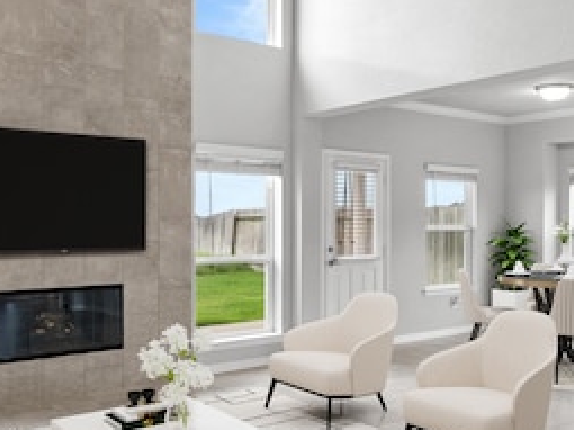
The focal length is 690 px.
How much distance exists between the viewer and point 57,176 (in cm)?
559

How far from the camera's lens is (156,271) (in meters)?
6.04

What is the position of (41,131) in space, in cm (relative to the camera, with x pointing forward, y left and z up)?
(555, 181, 62)

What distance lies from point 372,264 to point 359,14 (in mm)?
2819

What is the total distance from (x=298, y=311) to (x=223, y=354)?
0.83 meters

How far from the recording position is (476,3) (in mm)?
4688

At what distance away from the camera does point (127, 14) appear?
5.93 m

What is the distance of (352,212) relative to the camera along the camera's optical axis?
7467mm

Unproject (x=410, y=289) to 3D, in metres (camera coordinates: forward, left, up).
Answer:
(7.95, -1.47, -0.87)

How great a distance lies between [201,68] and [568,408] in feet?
13.8

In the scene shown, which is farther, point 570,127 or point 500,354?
point 570,127

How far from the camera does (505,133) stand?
8726 mm

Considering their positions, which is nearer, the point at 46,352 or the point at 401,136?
the point at 46,352

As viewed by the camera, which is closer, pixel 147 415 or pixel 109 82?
pixel 147 415

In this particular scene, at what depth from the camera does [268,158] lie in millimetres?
6705

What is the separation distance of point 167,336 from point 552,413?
2926mm

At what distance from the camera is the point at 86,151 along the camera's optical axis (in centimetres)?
571

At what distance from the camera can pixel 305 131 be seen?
6757mm

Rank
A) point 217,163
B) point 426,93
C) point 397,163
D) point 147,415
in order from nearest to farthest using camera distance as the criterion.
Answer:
1. point 147,415
2. point 426,93
3. point 217,163
4. point 397,163

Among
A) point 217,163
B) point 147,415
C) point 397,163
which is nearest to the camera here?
point 147,415

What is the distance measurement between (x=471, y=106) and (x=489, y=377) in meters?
4.65

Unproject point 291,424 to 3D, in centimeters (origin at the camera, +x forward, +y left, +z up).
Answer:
(466, -5, -141)

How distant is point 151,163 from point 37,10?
1412 millimetres
